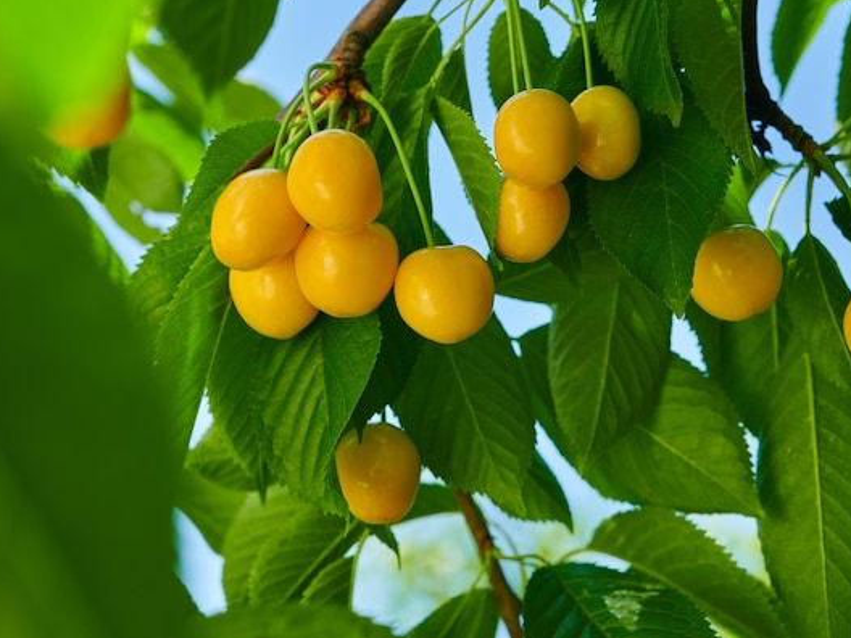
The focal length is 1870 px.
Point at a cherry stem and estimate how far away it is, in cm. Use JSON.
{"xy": [402, 161], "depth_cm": 41.4}
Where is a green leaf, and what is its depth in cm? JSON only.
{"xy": [606, 358], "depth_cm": 51.2}
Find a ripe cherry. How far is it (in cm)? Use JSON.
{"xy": [253, 219], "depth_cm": 38.5}
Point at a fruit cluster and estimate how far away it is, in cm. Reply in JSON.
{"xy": [336, 248], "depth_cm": 38.2}
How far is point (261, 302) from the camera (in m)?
0.394
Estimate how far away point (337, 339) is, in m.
0.402
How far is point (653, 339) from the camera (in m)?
0.518
